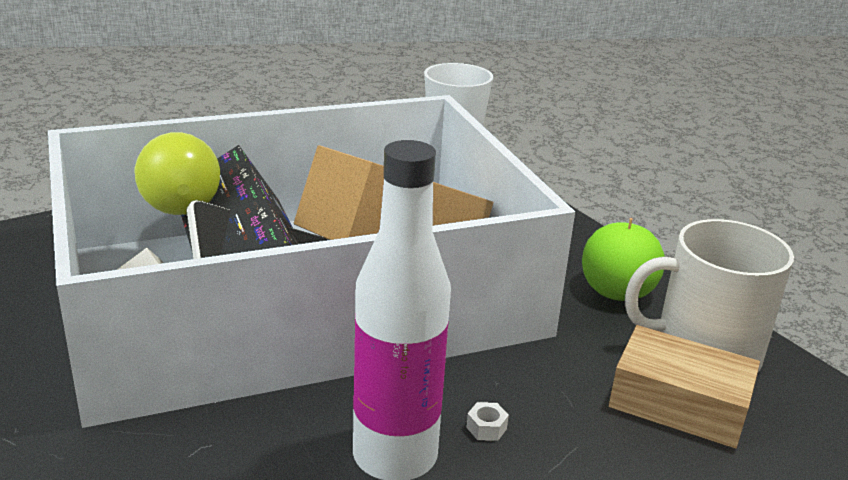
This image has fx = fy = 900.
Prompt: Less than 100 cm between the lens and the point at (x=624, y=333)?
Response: Yes.

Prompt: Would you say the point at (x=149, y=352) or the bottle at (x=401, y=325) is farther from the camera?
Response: The point at (x=149, y=352).

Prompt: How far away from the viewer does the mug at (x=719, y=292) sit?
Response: ~68.6 cm.

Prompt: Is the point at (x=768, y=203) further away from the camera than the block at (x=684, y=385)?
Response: Yes.

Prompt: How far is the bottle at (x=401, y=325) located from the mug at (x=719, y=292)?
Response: ~27.7 cm.

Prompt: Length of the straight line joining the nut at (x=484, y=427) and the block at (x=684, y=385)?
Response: ~15.0 cm.

